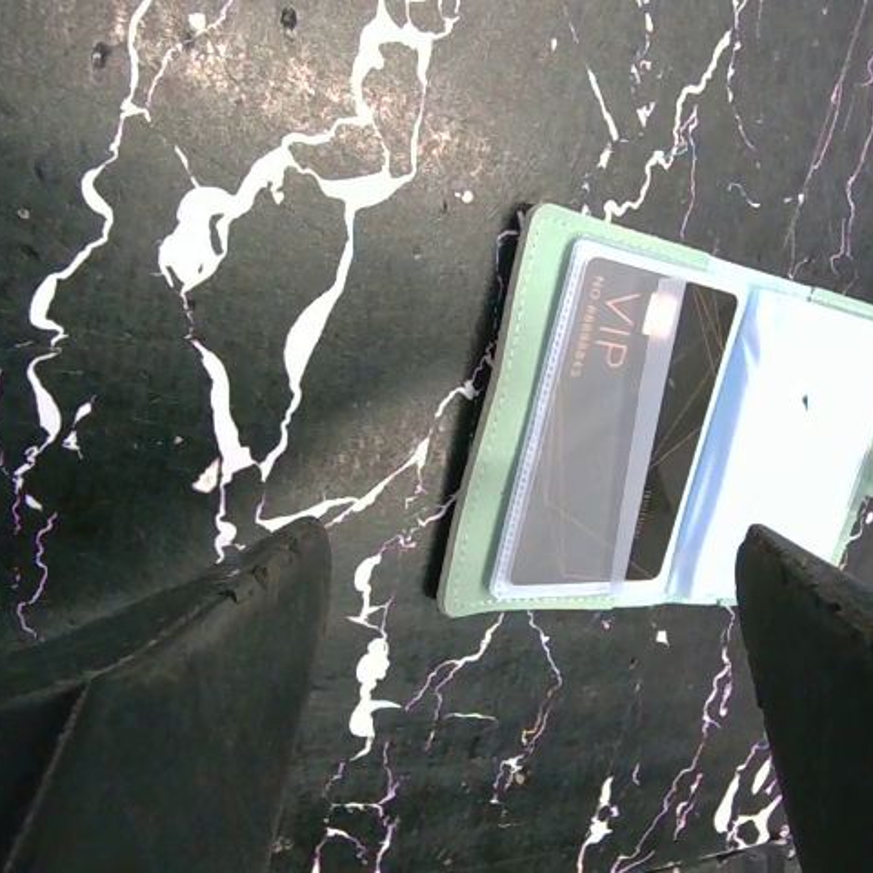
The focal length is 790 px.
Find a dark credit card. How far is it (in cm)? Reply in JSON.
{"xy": [708, 308], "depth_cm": 21.1}
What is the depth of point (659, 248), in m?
0.203
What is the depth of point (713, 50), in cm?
19.7
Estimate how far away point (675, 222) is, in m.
0.207
